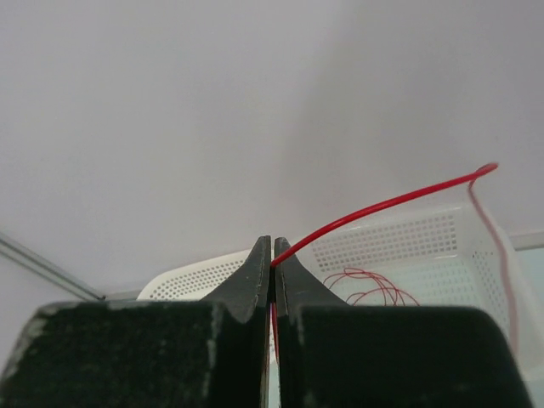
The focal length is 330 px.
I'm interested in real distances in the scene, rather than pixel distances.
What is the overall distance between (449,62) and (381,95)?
8.0 centimetres

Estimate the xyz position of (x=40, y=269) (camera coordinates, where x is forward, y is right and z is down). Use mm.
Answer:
(791, -567, 151)

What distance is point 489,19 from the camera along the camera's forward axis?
33.6 cm

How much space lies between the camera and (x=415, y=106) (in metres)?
0.416

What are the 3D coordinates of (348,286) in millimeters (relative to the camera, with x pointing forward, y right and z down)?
(629, 139, 151)

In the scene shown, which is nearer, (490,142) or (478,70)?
(478,70)

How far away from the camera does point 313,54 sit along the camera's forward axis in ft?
1.238

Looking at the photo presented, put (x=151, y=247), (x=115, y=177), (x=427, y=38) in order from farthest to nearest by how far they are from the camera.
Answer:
(x=151, y=247)
(x=115, y=177)
(x=427, y=38)

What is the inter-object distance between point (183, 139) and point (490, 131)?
422 millimetres

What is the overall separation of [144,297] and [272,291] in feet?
2.362

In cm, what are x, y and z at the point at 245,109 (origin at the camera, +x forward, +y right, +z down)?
(43.7, -4.0, -12.8)

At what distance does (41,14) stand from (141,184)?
0.265 metres

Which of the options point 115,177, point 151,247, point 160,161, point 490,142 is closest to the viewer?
point 490,142

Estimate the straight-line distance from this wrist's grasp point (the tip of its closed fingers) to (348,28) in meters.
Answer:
0.301

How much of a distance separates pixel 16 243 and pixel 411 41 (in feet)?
2.847

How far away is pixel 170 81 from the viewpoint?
0.414m

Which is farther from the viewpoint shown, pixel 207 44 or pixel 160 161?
pixel 160 161

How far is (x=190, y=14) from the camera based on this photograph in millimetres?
353

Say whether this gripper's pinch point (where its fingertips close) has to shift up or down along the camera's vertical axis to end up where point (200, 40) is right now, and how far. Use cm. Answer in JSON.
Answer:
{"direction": "up", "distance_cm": 20.5}

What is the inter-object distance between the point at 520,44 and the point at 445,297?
37.9 cm

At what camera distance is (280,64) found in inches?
15.26

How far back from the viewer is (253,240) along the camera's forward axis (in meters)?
0.660

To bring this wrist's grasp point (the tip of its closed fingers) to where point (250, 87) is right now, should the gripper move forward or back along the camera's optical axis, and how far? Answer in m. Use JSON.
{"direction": "forward", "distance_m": 0.264}

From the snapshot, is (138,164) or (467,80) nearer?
(467,80)

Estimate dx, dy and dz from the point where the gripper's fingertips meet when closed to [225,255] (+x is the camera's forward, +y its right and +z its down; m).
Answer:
(0.549, -0.104, 0.087)

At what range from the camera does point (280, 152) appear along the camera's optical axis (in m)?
0.488

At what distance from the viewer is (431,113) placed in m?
0.422
